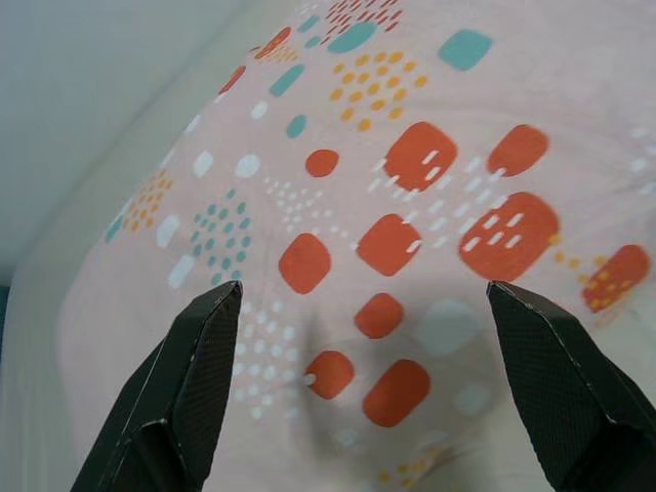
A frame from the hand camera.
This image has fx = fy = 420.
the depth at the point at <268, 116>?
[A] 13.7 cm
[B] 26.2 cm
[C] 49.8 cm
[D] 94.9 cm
B
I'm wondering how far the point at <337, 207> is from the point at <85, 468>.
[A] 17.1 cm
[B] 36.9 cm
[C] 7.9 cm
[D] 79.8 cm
A
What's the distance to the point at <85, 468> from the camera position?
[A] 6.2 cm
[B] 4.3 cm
A
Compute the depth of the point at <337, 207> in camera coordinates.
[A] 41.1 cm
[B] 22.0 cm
B
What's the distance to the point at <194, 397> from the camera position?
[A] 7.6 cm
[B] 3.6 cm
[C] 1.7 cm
A
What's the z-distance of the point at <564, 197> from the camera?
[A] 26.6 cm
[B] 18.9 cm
B
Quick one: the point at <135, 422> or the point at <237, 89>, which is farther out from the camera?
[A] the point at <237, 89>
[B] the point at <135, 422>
A
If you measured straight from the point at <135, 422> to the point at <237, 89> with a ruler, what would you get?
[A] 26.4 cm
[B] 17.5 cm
A
